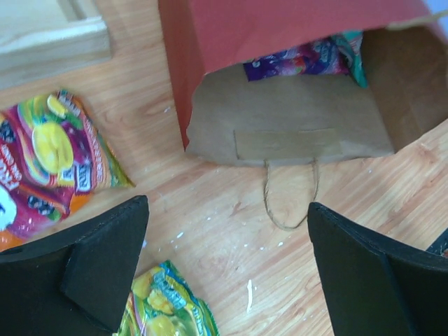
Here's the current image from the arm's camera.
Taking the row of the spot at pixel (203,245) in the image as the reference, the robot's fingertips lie above it.
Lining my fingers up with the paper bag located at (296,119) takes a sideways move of 93 mm right.
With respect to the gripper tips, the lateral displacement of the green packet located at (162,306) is 61 mm left.
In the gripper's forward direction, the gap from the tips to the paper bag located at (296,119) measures 229 mm.
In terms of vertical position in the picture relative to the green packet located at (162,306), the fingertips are further up.
